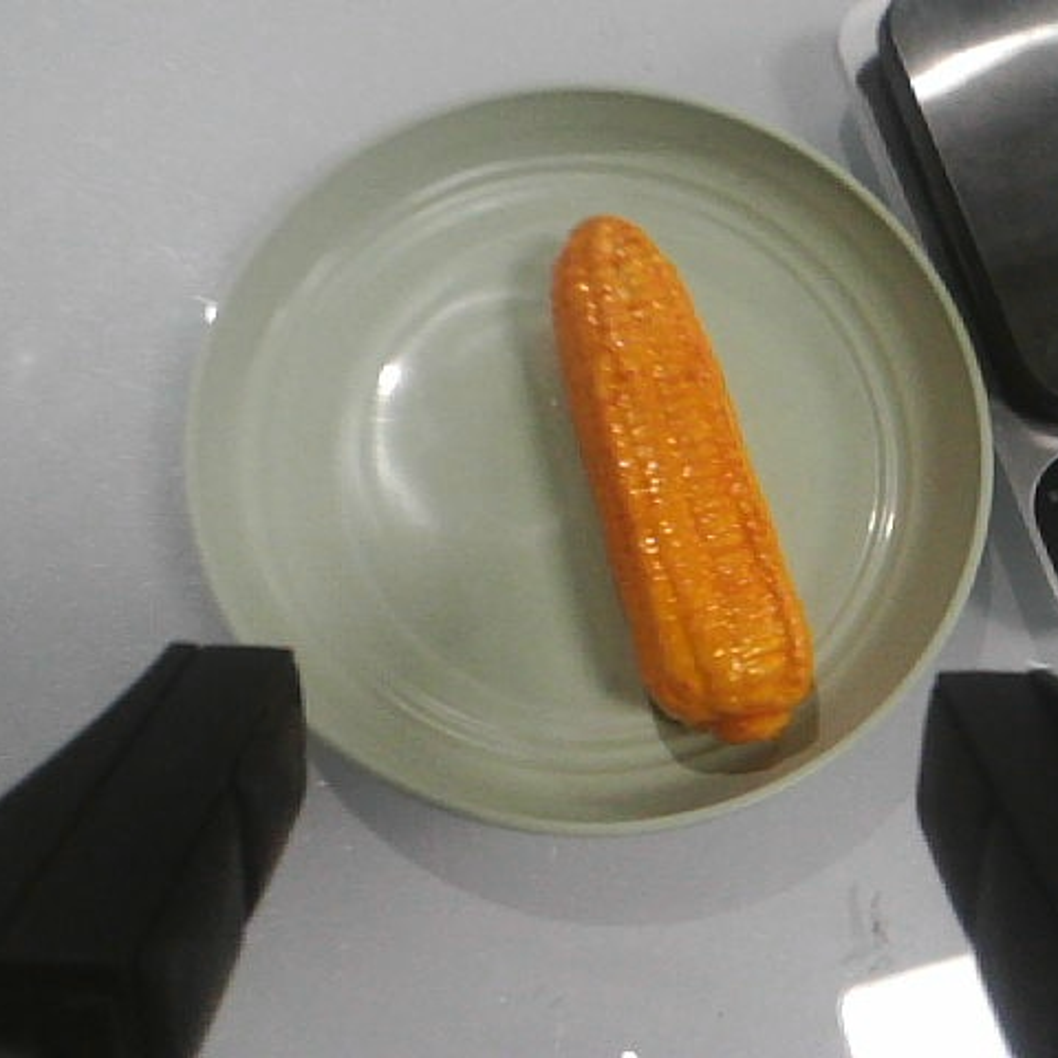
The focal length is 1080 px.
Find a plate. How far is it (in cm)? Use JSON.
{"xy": [362, 441], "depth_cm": 27.9}
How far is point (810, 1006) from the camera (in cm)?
25.6
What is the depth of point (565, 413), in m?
0.289
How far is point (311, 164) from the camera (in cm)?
31.5
